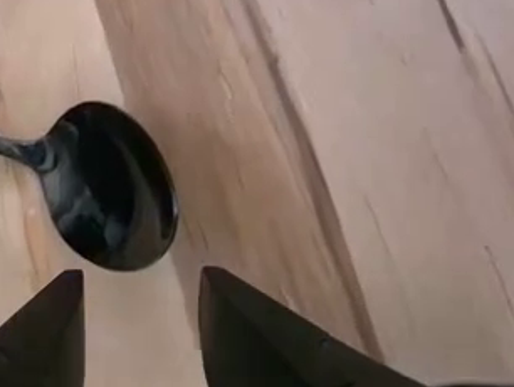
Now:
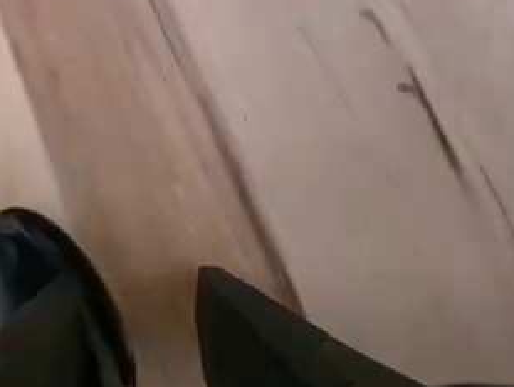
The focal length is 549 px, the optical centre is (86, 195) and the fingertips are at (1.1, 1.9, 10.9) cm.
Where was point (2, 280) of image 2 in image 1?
[69, 160]
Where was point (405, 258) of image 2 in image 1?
[414, 127]
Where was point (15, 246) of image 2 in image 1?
[82, 129]
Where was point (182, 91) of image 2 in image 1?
out of view
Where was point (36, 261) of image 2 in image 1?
[99, 140]
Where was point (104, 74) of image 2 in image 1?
out of view
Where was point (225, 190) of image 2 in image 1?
[263, 78]
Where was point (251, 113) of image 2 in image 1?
[287, 11]
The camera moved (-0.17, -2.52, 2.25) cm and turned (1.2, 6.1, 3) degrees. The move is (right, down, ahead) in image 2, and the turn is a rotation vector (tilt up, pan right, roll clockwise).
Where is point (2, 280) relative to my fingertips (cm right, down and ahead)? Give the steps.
Same point in image 1: (69, 160)
Lens distortion: small
Corrected for the turn = (69, 160) rotated by (-1.2, -6.1, -3) degrees = (9, 174)
Disparity in y = 174 − 280 = -106 px
Pixels from centre = 174 − 195 = -21 px
Depth = (focal length × move down − pixels from centre × move ahead) / disparity = (549 × (-2.52) − (-21) × 2.25) / (-106) = (-1383.48 − (-47.25)) / (-106) = -1336.23 / (-106) = 12.6 cm
Right of the camera = (x − centre x) × depth / focal length = (2 − 86) × 12.6 / 549 = -1.9 cm
Down from the camera = (y − centre y) × depth / focal length = (280 − 195) × 12.6 / 549 = 2.0 cm
Offset = (right, down, depth) − fingertips = (-1.9, 2.0, 12.6) − (1.1, 1.9, 10.9) = (-3.0, 0.1, 1.7) cm
Is that point where the fingertips would close? maybe
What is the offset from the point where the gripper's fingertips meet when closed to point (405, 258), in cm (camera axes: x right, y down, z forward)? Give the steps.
Same point in image 1: (414, 127)
Lens distortion: small
Corrected for the turn = (414, 127) rotated by (-1.2, -6.1, -3) degrees = (335, 127)
Disparity in y = 127 − 258 = -131 px
Pixels from centre = 127 − 195 = -68 px
Depth = (focal length × move down − pixels from centre × move ahead) / disparity = (549 × (-2.52) − (-68) × 2.25) / (-131) = (-1383.48 − (-153)) / (-131) = -1230.48 / (-131) = 9.4 cm
Right of the camera = (x − centre x) × depth / focal length = (405 − 86) × 9.4 / 549 = 5.5 cm
Down from the camera = (y − centre y) × depth / focal length = (258 − 195) × 9.4 / 549 = 1.1 cm
Offset = (right, down, depth) − fingertips = (5.5, 1.1, 9.4) − (1.1, 1.9, 10.9) = (4.4, -0.8, -1.5) cm
Is that point where the fingertips would close? maybe
